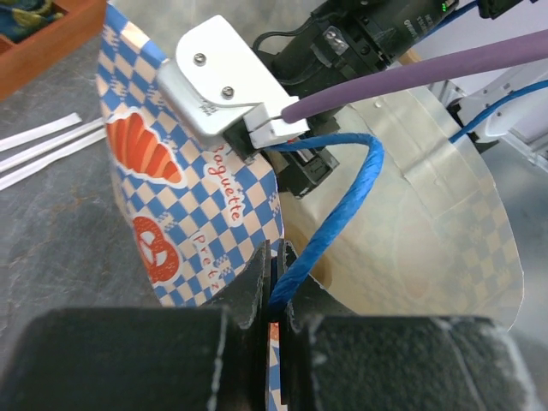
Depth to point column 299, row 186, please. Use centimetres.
20.9 centimetres.
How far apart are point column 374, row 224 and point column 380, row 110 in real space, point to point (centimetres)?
9.6 centimetres.
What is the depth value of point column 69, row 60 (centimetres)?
44.8 centimetres.
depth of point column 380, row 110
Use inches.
10.3 inches.
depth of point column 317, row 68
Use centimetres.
20.5 centimetres.
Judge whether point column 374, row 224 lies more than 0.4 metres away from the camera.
No.
